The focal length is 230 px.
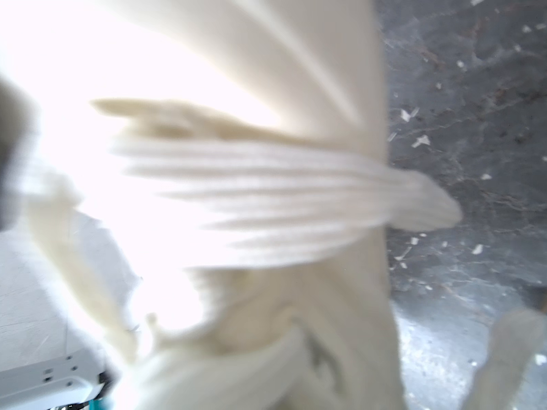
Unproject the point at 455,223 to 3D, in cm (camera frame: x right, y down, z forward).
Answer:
(12.9, 1.3, 16.6)

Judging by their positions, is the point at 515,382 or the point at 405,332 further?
the point at 405,332

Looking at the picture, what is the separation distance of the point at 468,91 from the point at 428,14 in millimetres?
68

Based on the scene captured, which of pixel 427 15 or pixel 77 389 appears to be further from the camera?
pixel 77 389

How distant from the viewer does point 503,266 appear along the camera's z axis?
149mm

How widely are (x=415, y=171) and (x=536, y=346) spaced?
11.9cm

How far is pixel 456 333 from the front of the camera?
0.539 ft

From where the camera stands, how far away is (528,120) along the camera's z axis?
142 mm

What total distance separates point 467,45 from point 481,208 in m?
0.11

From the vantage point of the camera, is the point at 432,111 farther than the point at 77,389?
No

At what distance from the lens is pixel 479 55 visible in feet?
0.52

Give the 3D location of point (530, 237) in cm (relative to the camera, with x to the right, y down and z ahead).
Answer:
(15.3, 1.8, 14.1)

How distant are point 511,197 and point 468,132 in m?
0.05

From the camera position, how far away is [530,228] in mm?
141

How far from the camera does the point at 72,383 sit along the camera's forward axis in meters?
0.32

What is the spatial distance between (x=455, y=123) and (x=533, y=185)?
2.22 inches

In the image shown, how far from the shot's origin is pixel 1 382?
0.941 feet

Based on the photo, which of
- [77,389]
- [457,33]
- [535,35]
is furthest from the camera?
[77,389]

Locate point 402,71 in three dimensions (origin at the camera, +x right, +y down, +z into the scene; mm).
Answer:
(106, -103, 192)

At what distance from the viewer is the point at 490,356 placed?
14.8cm

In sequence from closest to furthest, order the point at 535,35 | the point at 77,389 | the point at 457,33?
the point at 535,35 < the point at 457,33 < the point at 77,389

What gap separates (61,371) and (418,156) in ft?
1.68

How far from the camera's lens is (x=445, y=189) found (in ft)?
0.56
